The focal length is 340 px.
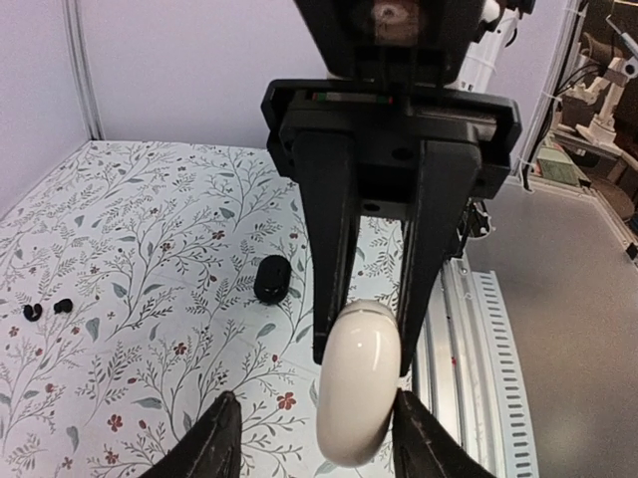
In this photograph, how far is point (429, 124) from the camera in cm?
10.6

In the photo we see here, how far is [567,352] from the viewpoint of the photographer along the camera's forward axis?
33.3 cm

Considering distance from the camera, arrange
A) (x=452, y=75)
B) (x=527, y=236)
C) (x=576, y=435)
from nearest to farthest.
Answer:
1. (x=452, y=75)
2. (x=576, y=435)
3. (x=527, y=236)

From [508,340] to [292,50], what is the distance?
0.589m

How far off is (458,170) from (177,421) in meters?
0.305

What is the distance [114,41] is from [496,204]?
864 millimetres

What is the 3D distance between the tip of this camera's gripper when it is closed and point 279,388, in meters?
0.230

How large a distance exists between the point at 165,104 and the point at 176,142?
10.3 centimetres

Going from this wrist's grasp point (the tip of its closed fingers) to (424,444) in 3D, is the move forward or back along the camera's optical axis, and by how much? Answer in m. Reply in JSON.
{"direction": "back", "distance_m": 0.030}

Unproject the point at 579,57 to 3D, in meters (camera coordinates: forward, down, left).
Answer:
(0.457, -0.342, -0.509)

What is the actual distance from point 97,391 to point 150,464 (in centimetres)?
9.6

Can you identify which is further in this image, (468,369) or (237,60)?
(237,60)

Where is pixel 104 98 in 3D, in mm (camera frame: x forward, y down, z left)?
(669, -330, 513)

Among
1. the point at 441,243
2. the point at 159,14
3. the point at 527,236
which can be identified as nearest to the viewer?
the point at 441,243

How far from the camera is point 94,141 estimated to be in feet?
2.210

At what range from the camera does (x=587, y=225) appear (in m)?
0.549

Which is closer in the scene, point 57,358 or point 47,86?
point 57,358

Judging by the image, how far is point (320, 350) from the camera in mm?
109

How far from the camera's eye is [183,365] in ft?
1.008

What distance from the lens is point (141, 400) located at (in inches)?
10.71

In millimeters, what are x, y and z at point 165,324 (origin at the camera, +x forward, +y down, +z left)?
(343, 99, 166)

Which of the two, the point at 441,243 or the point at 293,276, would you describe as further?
the point at 293,276

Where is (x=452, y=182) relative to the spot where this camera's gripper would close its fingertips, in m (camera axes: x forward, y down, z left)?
(0.007, -0.068, -0.043)

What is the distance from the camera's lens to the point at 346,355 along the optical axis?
0.088 meters

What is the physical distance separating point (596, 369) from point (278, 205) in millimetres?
515

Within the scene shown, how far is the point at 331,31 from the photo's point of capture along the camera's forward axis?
0.063m

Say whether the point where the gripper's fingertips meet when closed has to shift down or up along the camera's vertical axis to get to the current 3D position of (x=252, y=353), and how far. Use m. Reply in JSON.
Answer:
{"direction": "down", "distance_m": 0.069}
